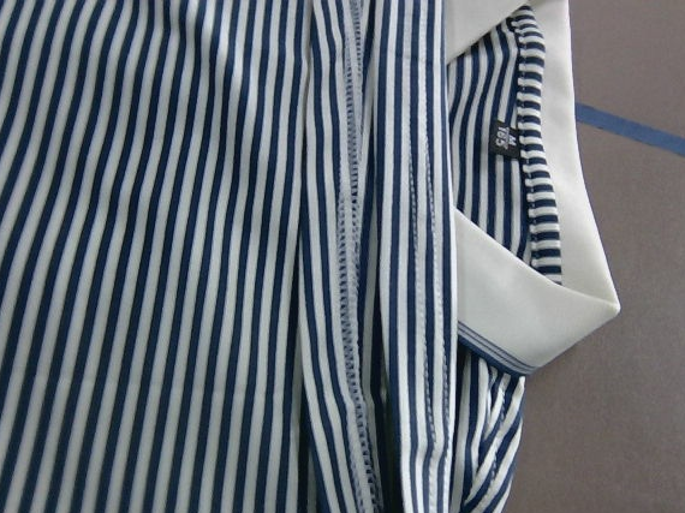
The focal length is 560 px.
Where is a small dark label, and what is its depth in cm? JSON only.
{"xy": [504, 138], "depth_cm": 22.2}
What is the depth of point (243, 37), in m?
0.209
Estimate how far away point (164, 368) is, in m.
0.170
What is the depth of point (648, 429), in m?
0.211
